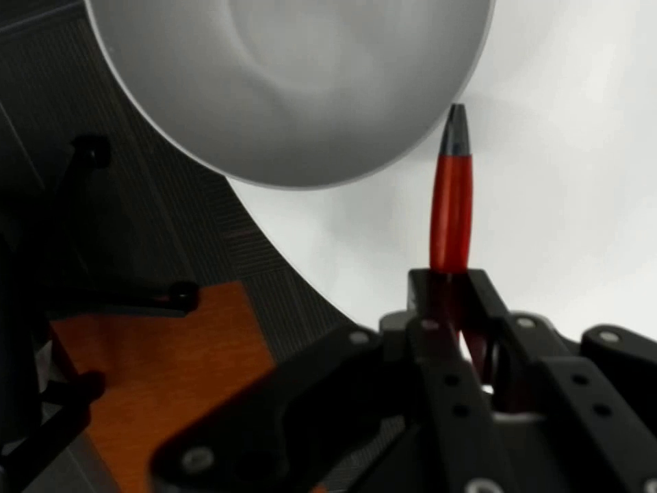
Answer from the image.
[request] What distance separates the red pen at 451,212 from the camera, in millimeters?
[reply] 161 millimeters.
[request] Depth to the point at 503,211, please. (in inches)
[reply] 11.9 inches.
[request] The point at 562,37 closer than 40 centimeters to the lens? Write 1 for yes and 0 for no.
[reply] 1
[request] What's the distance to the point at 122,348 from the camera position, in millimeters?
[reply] 1312 millimeters.
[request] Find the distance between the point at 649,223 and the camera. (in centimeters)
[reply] 29.4 centimeters.
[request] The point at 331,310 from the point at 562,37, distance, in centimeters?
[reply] 98.0 centimeters.
